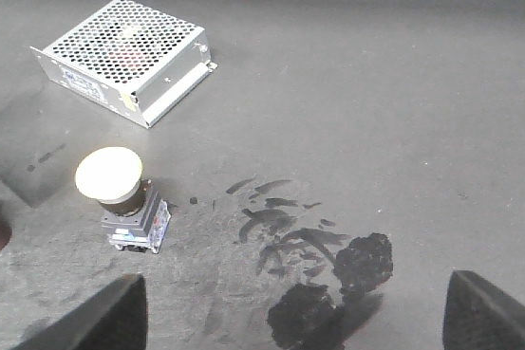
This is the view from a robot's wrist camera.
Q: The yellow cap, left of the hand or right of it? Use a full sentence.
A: From the hand's current position, the yellow cap is to the left.
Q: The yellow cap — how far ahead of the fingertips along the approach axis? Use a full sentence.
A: Moving straight along its axis, the tool tip reaches the level of the yellow cap after 17.1 cm.
